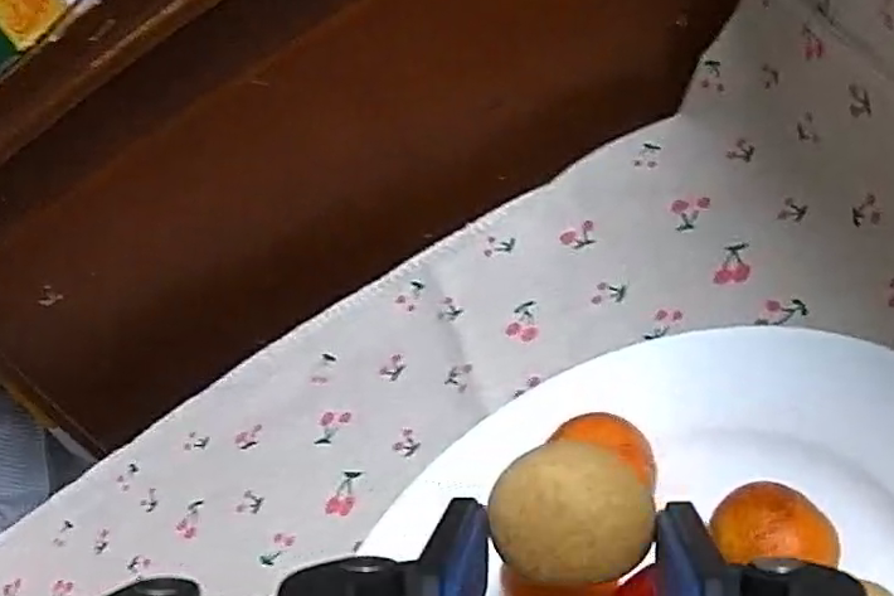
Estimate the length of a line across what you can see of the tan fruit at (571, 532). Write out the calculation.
Real size ≈ 2.3 cm
Edge pixels: (571, 440), (571, 585)
Apparent size = 585 − 440 = 145 px
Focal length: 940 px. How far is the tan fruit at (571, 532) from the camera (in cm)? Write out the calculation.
Depth = focal length × real size ÷ apparent size = 940 × 2.3 ÷ 145 = 14.9 cm
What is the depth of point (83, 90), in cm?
33.0
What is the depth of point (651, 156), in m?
0.355
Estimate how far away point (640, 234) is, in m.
0.338
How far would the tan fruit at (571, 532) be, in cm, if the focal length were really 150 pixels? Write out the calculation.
Depth = focal length × real size ÷ apparent size = 150 × 2.3 ÷ 145 = 2.4 cm
